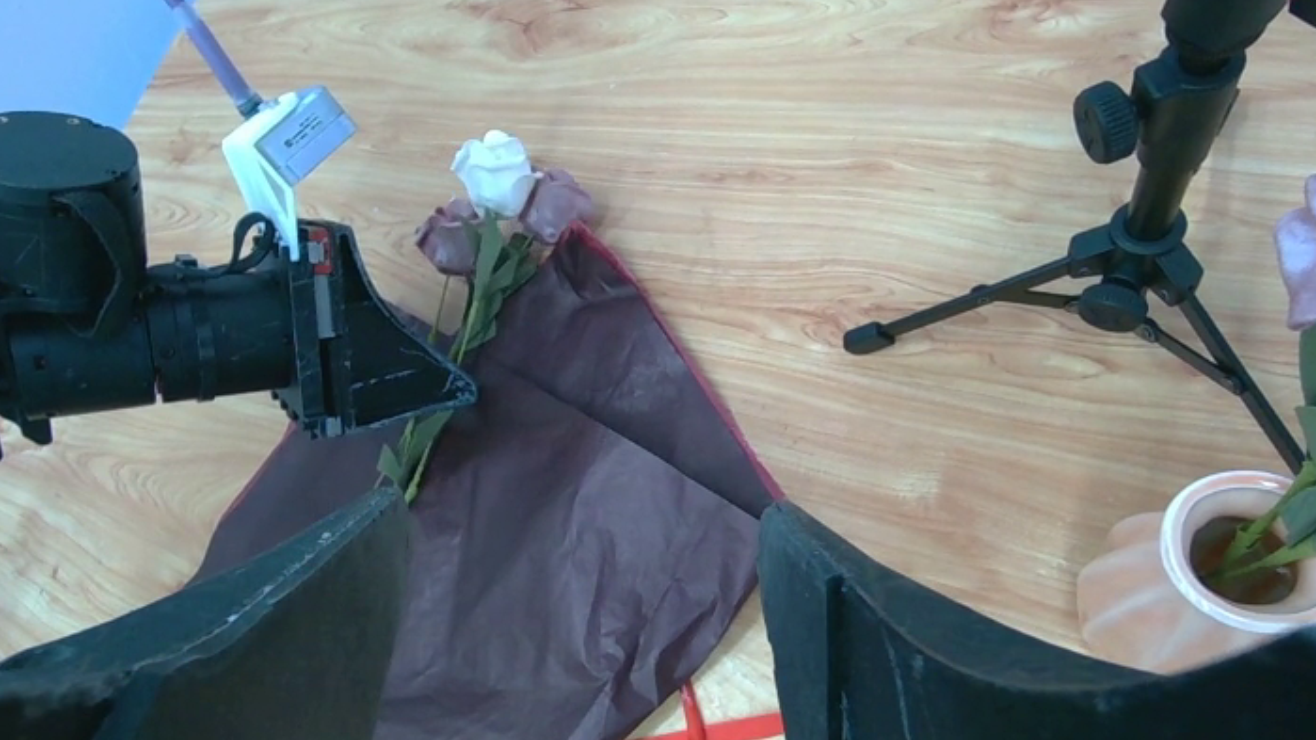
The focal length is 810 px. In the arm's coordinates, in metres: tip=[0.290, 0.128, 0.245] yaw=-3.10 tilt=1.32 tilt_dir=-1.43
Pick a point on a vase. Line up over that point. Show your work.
Vase: pixel (1162, 624)
Spot straight below the gripper: (809, 656)
Gap right in the image ~ 0.113 m
Gap up in the image ~ -0.009 m (measured in the arm's xy plane; from this camera angle, the point appears above the landing spot)
Image right, in the arm's axes = (cos(yaw), sin(yaw)) = (cos(-3.10), sin(-3.10)) = (-0.999, -0.042)
Image up, in the arm's axes = (-sin(yaw), cos(yaw)) = (0.042, -0.999)
Move = gap right * image right + gap up * image up = 0.113 * (-0.999, -0.042) + (-0.009) * (0.042, -0.999) = (-0.113, 0.004) m
Goal = tip + move = (0.290, 0.128) + (-0.113, 0.004) = (0.177, 0.132) m
Length of the move = sqrt((-0.113)**2 + 0.004**2) = 0.113 m
Already lined up (within 0.02 m)? 0.113 >= 0.02, so no
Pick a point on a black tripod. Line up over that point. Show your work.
Black tripod: pixel (1156, 123)
Spot straight below the gripper: (809, 656)
Gap right in the image ~ 0.133 m
Gap up in the image ~ 0.116 m
Image right, in the arm's axes = (cos(yaw), sin(yaw)) = (cos(-3.10), sin(-3.10)) = (-0.999, -0.042)
Image up, in the arm's axes = (-sin(yaw), cos(yaw)) = (0.042, -0.999)
Move = gap right * image right + gap up * image up = 0.133 * (-0.999, -0.042) + 0.116 * (0.042, -0.999) = (-0.128, -0.121) m
Goal = tip + move = (0.290, 0.128) + (-0.128, -0.121) = (0.162, 0.007) m
Length of the move = sqrt((-0.128)**2 + (-0.121)**2) = 0.176 m
Already lined up (within 0.02 m)? 0.176 >= 0.02, so no
